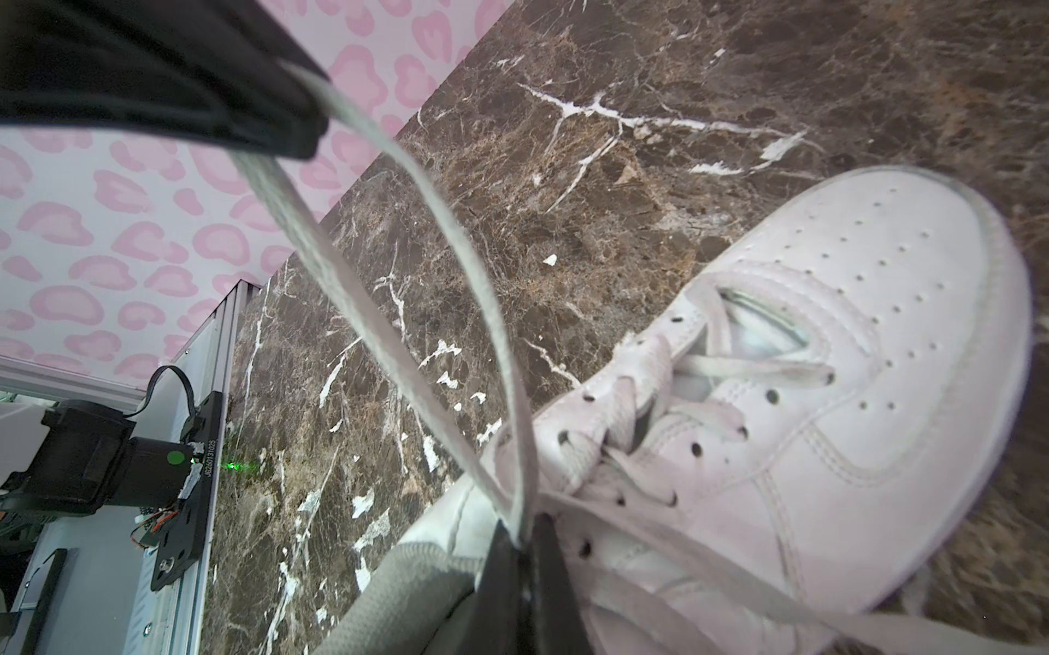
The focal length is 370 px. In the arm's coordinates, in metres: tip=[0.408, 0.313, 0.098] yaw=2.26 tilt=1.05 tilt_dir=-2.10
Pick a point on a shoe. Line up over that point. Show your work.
Shoe: at (770, 458)
Spot straight below the gripper: (630, 534)
Offset right in the image ~ 0.061 m
Offset up in the image ~ 0.017 m
Image right, in the arm's axes = (cos(yaw), sin(yaw)) = (cos(2.26), sin(2.26)) = (-0.636, 0.772)
Image up, in the arm's axes = (-sin(yaw), cos(yaw)) = (-0.772, -0.636)
Move = offset right * image right + offset up * image up = 0.061 * (-0.636, 0.772) + 0.017 * (-0.772, -0.636) = (-0.052, 0.036) m
New position = tip + move = (0.408, 0.313) + (-0.052, 0.036) = (0.356, 0.349) m
Distance to move = sqrt((-0.052)**2 + 0.036**2) = 0.063 m
Lined up to begin with (within 0.02 m)? 0.063 >= 0.02, so no
